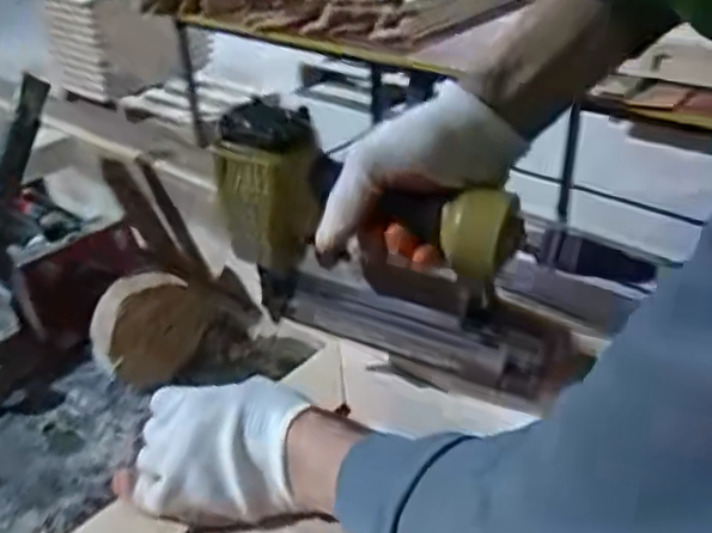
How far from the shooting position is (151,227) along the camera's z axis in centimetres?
76.0

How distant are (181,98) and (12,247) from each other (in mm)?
2306

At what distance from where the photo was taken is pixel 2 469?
532 millimetres

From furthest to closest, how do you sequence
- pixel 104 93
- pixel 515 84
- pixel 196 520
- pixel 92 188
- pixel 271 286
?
pixel 104 93 → pixel 92 188 → pixel 271 286 → pixel 196 520 → pixel 515 84

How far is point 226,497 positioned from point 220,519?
0.015 metres

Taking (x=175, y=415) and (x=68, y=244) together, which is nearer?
(x=175, y=415)

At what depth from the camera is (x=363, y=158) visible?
0.422m

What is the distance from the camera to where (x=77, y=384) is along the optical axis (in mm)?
605

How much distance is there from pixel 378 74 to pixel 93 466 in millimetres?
2134

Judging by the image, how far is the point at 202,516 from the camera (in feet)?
1.503

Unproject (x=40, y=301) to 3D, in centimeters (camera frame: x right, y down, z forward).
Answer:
(-26.7, 3.0, 59.6)

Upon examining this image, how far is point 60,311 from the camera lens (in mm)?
611

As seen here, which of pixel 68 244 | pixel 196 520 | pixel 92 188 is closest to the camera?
pixel 196 520

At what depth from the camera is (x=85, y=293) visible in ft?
2.059

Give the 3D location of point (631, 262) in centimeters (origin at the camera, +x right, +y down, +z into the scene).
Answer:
(15.1, -0.2, 40.2)

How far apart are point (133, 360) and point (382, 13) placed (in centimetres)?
102.3

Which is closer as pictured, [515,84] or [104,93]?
[515,84]

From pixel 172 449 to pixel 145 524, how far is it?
49 millimetres

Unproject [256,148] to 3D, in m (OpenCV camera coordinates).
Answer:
(-0.063, -0.074, 0.451)

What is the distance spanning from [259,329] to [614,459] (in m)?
0.496

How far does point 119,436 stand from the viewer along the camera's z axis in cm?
56.1

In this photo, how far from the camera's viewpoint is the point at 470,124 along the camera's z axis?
0.415 metres

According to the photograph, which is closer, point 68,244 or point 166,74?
point 68,244
